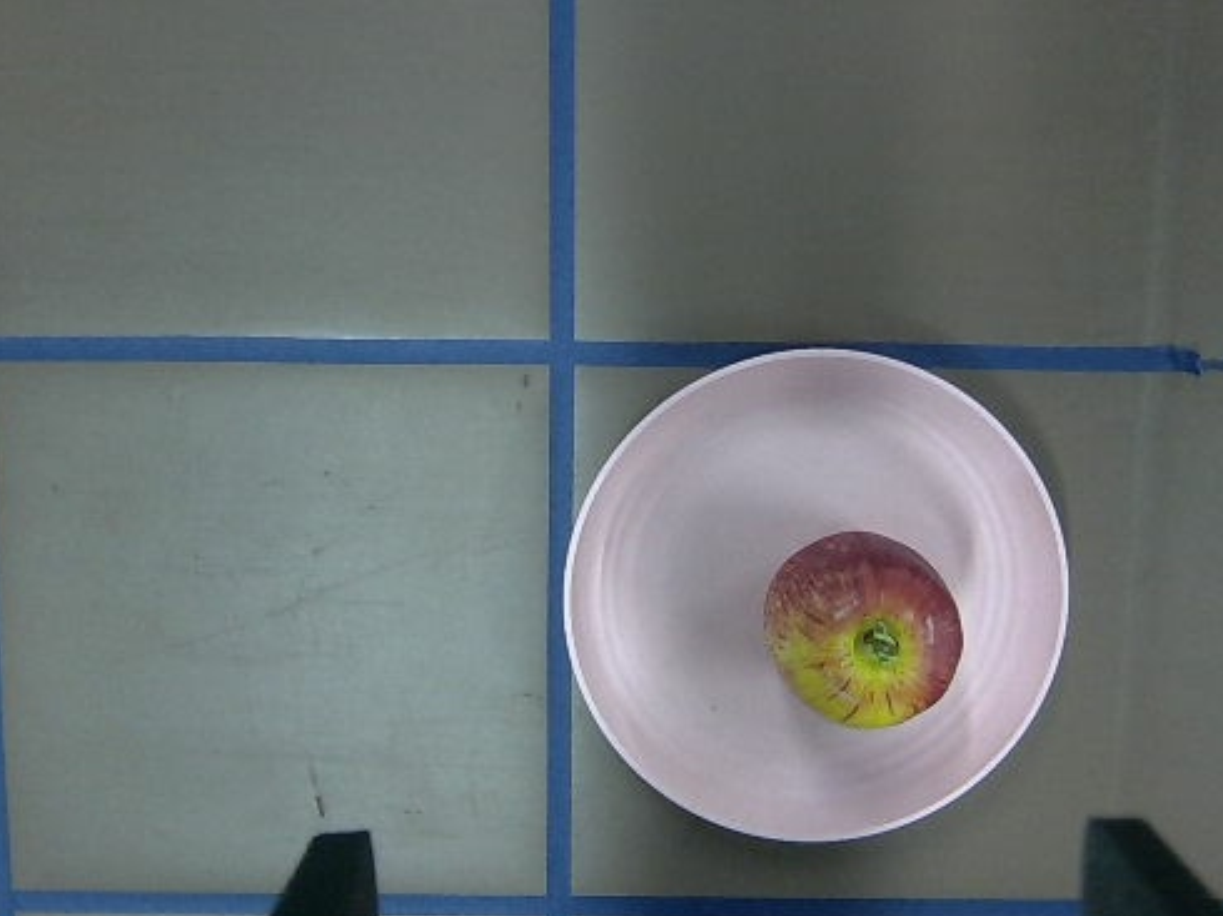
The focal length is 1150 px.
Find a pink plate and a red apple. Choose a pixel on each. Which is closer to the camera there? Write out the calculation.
Pink plate: at (787, 448), depth ≈ 47.0 cm
Red apple: at (859, 615), depth ≈ 41.1 cm
Comparison: 41.1 < 47.0
Closer: red apple
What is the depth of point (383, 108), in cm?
45.7
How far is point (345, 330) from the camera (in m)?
0.468
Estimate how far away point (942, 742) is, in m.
0.474
